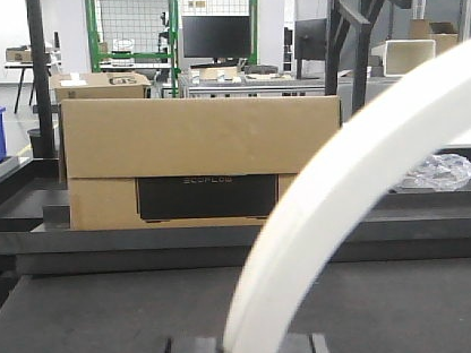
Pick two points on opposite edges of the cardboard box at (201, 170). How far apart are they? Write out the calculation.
Physical span ≈ 21.7 cm
Opposite edges: (201, 98), (202, 225)
Span in pixels = √((202 − 201)² + (225 − 98)²) = 127 px
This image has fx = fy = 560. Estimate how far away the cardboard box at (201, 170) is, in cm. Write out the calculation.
Distance = focal length × physical span ÷ span in pixels = 560 × 21.7 ÷ 127 = 95.7 cm
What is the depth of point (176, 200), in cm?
96.4
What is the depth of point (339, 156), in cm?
8.1
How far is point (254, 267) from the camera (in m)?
0.09
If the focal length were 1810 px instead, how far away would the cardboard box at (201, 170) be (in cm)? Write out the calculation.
Distance = focal length × physical span ÷ span in pixels = 1810 × 21.7 ÷ 127 = 309.3 cm
